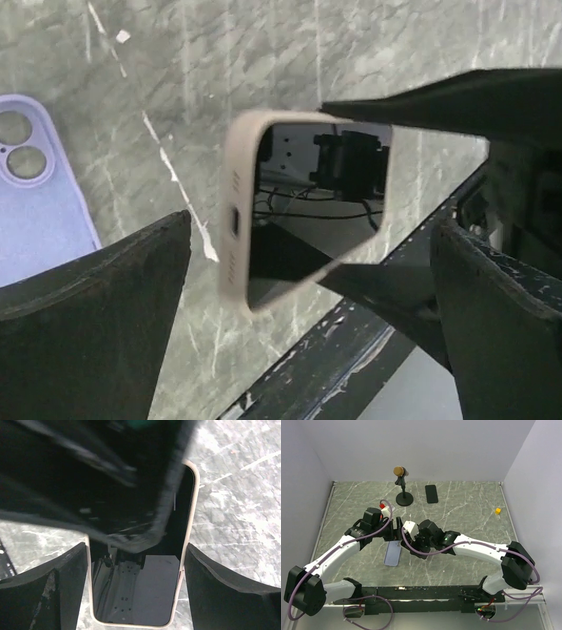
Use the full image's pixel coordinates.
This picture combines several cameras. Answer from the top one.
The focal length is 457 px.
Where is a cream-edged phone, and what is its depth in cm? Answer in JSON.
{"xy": [304, 199], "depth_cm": 19.6}
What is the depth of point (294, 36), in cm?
32.1
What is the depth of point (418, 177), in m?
0.44
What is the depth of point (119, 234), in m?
0.26
